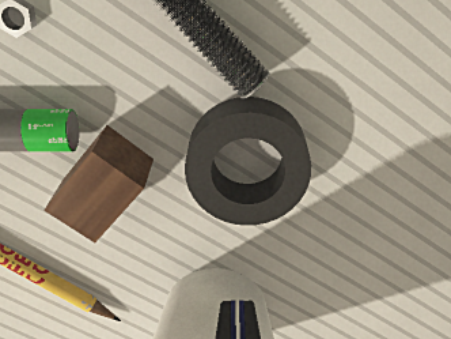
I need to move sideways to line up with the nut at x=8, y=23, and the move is 3.5 in left.
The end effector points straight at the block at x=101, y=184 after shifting 2.2 in left and 0.0 in up.
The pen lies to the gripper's left.
